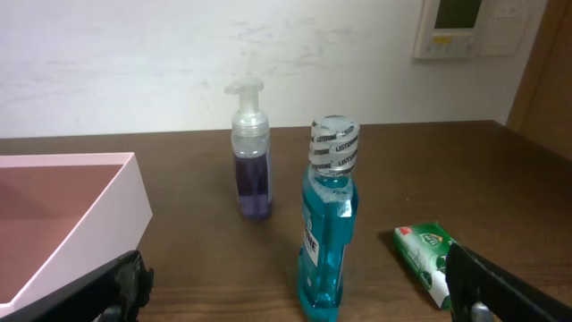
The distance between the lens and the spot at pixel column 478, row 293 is 7.2 cm.
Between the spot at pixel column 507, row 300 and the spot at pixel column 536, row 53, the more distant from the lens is the spot at pixel column 536, row 53.
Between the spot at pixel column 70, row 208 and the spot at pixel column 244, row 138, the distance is 24.7 cm.
